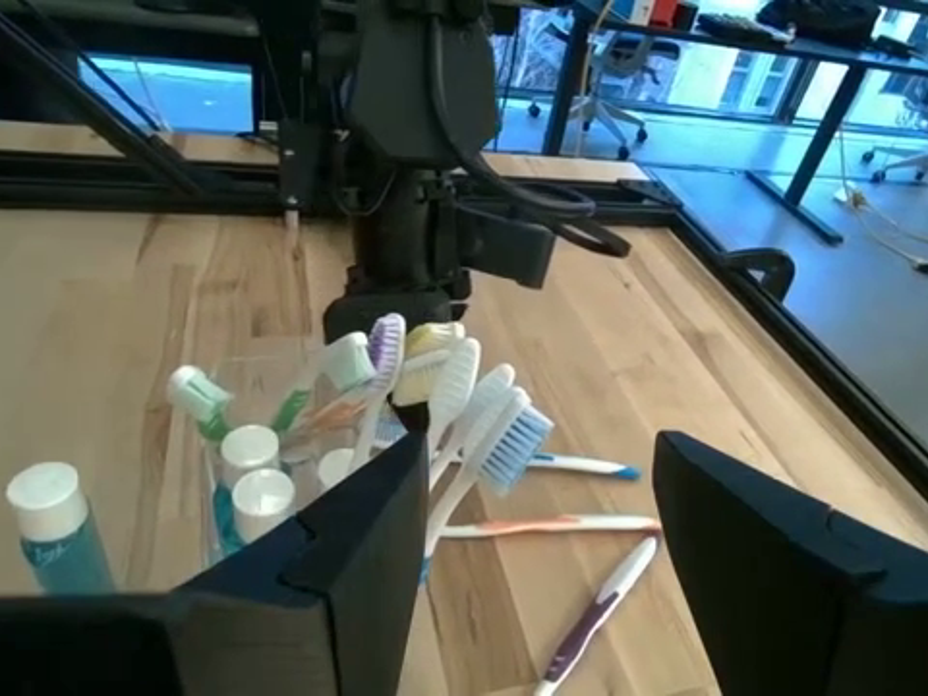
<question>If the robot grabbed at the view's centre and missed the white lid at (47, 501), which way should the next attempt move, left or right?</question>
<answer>left</answer>
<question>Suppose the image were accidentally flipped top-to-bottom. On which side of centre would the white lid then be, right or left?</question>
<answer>left</answer>
